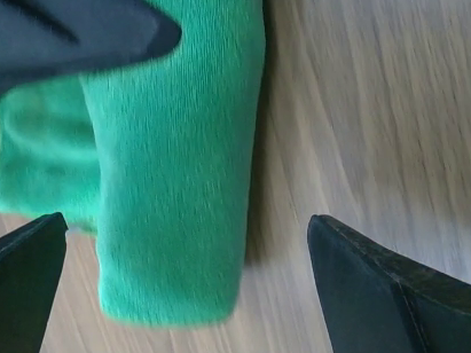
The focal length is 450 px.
Tell me which way, left or right, the TCP should go for the green towel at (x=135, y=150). Answer: Left
What's the approach distance from the fingertips to the green towel? Answer: Approximately 30 millimetres
